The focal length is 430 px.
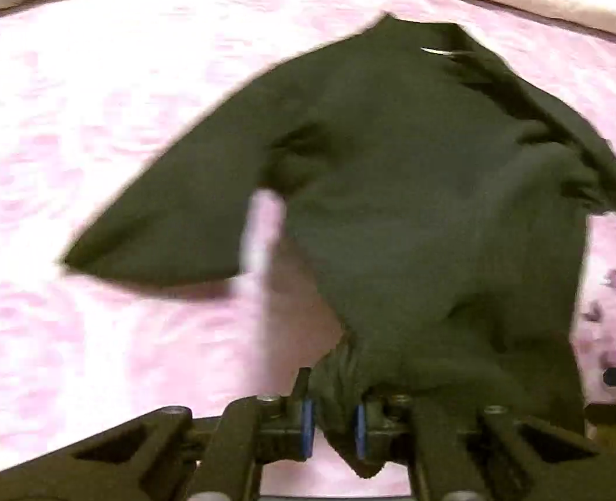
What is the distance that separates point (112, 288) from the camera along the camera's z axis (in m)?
0.279

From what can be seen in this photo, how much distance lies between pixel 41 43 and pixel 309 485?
1.578ft

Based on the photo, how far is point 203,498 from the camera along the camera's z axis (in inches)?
2.39

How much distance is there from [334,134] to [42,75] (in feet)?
0.963

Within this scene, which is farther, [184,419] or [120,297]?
[120,297]

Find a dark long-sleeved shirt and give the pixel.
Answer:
[420,181]

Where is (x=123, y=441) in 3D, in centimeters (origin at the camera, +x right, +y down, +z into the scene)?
(-3.9, 3.8, 7.8)

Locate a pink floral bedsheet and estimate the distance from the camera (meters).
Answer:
(25, 163), 0.302 meters

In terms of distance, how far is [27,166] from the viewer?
302mm

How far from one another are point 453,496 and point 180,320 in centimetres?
24.6

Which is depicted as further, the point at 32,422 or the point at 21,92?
the point at 21,92

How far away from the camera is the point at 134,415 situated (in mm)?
245

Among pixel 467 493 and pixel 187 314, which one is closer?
pixel 467 493

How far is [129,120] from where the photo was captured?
1.107 feet

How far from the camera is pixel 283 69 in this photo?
355mm

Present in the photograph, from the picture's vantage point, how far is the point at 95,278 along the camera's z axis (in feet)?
0.911

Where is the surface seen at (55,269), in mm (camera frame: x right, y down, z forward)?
(-184, 10, 276)

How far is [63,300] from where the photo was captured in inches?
10.52

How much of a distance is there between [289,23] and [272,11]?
27mm
